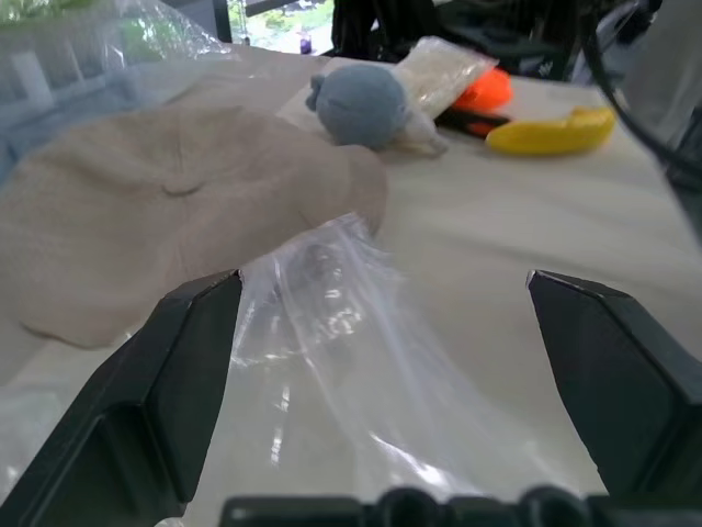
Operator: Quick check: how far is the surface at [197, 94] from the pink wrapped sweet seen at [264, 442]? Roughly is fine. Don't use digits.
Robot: pink wrapped sweet not visible
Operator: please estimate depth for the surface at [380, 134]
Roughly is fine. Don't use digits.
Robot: three hundred eighty millimetres
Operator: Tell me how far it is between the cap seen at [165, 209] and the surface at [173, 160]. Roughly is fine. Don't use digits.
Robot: forty-four millimetres
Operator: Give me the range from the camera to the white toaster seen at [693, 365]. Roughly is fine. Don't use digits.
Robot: white toaster not visible
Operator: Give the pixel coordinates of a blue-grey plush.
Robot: [357, 104]
